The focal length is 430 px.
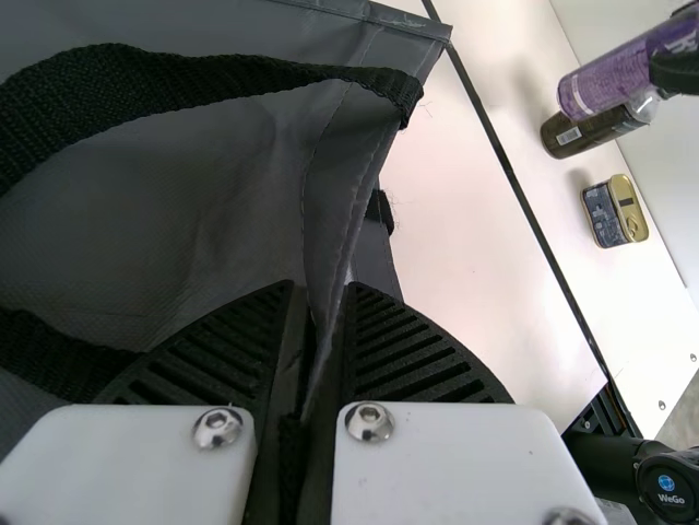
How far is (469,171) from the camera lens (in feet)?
1.71

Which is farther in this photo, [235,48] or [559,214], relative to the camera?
[559,214]

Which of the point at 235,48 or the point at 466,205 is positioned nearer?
the point at 235,48

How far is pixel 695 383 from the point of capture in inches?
26.38

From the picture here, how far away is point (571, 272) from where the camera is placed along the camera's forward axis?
57.5 centimetres

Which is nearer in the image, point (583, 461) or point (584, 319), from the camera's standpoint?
point (583, 461)

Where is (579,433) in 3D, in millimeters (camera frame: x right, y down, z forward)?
(271, 210, 498)

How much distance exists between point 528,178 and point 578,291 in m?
0.17

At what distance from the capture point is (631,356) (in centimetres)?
59.9

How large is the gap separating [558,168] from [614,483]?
0.41 metres

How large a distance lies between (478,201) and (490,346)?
0.17 meters

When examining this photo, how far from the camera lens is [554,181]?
604 millimetres

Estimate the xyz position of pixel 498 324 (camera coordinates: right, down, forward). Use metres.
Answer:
(0.170, 0.078, 0.484)

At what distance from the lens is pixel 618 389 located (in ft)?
1.86

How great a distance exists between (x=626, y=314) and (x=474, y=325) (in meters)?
0.31

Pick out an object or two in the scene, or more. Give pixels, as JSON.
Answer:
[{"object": "bag", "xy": [220, 197]}]

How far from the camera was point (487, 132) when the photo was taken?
21.86 inches

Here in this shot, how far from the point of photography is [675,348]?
0.66 m
